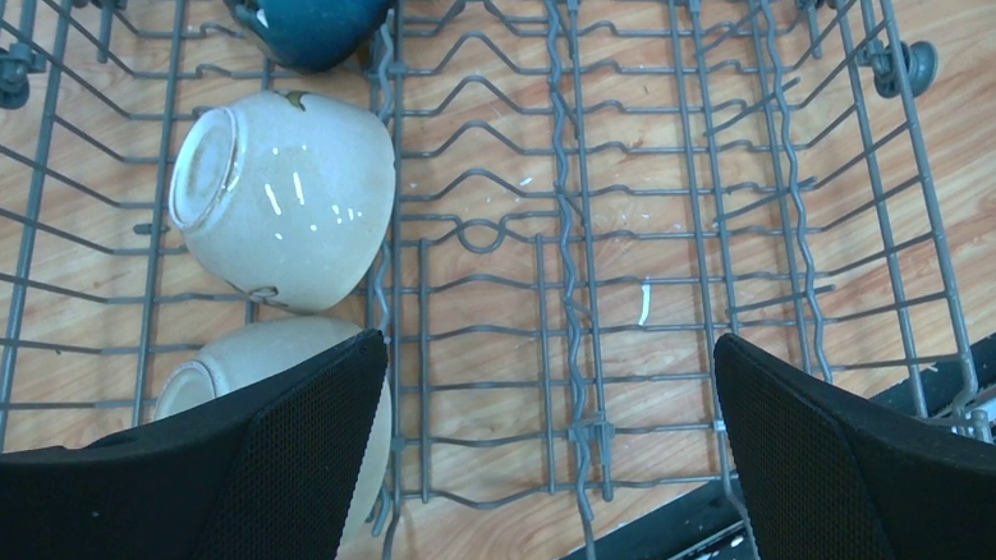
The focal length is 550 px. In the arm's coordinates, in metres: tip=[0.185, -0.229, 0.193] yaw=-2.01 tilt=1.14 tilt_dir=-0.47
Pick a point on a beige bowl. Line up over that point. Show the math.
Beige bowl: pixel (285, 174)
Where the gripper would land: (524, 388)
Error right in the image ≈ -0.110 m
Error up in the image ≈ 0.081 m
Image right, in the arm's axes = (cos(yaw), sin(yaw)) = (cos(-2.01), sin(-2.01)) = (-0.425, -0.905)
Image up, in the arm's axes = (-sin(yaw), cos(yaw)) = (0.905, -0.425)
Move = error right × image right + error up × image up = -0.110 × (-0.425, -0.905) + 0.081 × (0.905, -0.425) = (0.120, 0.065) m
Target = tip + move = (0.185, -0.229) + (0.120, 0.065) = (0.305, -0.164) m
Distance to move = √(0.120² + 0.065²) = 0.136 m
Lined up before the move (within 0.02 m)? 0.136 ≥ 0.02, so no
